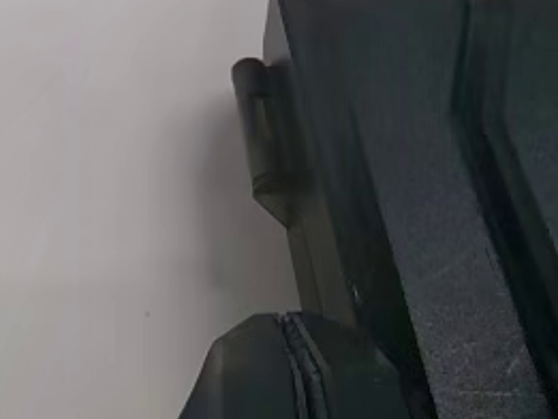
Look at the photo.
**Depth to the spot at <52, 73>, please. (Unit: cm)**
Around 15.4 centimetres

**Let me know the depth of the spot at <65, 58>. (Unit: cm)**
Around 15.7 centimetres

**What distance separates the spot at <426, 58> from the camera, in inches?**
Around 4.9 inches

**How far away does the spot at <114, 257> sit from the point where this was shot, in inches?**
Around 5.2 inches

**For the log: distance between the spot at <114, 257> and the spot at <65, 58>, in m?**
Around 0.046 metres

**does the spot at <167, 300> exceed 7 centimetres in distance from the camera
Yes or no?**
Yes

